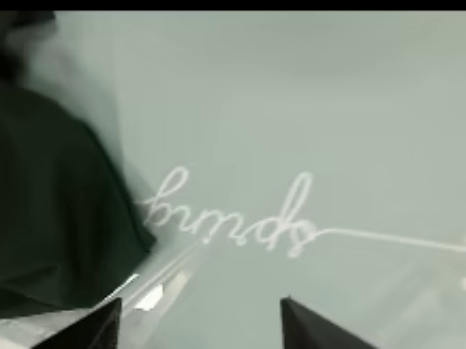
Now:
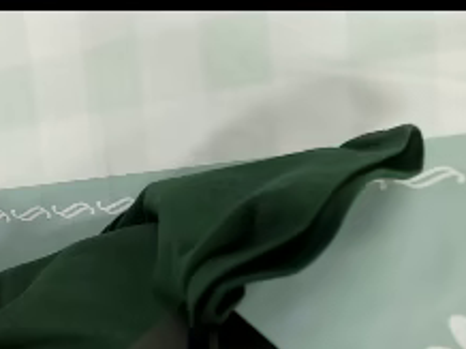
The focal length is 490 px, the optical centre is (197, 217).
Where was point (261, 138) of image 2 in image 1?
out of view
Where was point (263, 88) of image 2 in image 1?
out of view
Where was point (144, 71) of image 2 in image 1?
out of view
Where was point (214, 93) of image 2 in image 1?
out of view
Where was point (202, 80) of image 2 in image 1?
out of view
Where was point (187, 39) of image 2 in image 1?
out of view
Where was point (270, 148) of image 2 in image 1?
out of view
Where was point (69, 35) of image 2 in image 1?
out of view
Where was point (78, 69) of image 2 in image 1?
out of view
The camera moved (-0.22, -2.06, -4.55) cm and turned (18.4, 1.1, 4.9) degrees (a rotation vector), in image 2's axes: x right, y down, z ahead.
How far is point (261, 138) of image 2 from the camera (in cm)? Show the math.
Match in image 1: out of view, so can't triangulate
Estimated depth: about 27.0 cm
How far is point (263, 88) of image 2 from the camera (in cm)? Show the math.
Match in image 1: out of view, so can't triangulate
Estimated depth: about 26.6 cm
